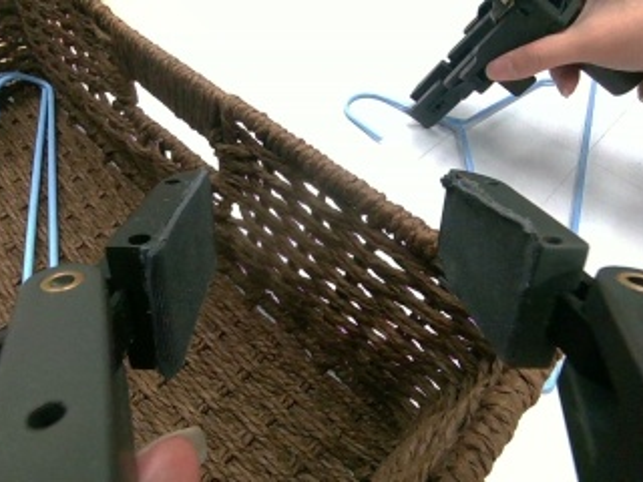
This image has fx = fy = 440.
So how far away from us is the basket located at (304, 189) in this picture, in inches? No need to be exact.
7
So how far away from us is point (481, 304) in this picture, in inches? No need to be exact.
4
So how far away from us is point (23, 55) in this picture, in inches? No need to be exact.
12
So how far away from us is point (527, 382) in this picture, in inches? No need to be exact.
4
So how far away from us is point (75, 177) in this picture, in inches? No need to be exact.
11
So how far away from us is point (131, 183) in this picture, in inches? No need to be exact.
11
